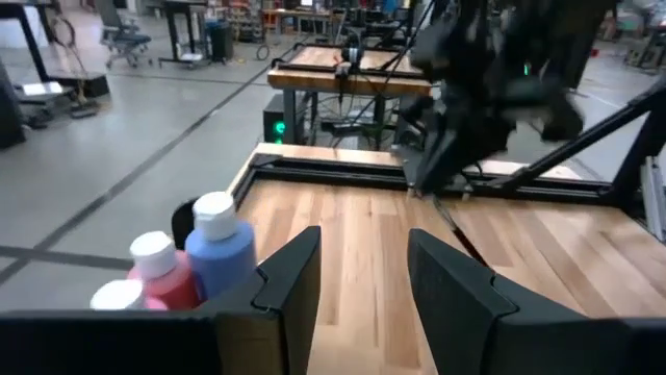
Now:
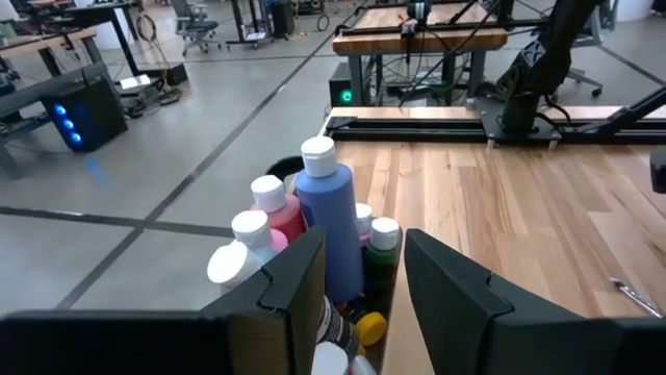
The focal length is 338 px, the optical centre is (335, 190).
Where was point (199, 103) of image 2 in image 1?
[120, 119]
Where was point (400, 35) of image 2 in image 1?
[334, 76]
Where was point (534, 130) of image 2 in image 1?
[449, 182]
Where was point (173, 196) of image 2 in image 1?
[74, 221]
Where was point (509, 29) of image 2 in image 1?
[433, 82]
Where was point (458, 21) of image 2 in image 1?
[388, 69]
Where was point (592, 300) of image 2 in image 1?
hidden
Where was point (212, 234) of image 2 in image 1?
[119, 268]
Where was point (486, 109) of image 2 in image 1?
[408, 158]
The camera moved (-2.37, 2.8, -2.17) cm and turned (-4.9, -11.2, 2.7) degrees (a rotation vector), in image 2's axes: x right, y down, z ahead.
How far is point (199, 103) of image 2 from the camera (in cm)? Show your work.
Match in image 1: (120, 119)
Lens distortion: small
With the camera's turn undone = (120, 119) rotated by (4.9, 11.2, -2.7) degrees = (197, 105)
Shift in x = 197 - 199 = -2 px, too small to triangulate
Depth by eye ≈ 365.0 cm
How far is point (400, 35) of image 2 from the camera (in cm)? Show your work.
Match in image 1: (334, 76)
Lens distortion: small
With the camera's turn undone = (334, 76) rotated by (4.9, 11.2, -2.7) degrees = (396, 39)
Shift in x = 396 - 400 = -4 px, too small to triangulate
Depth by eye ≈ 159.3 cm
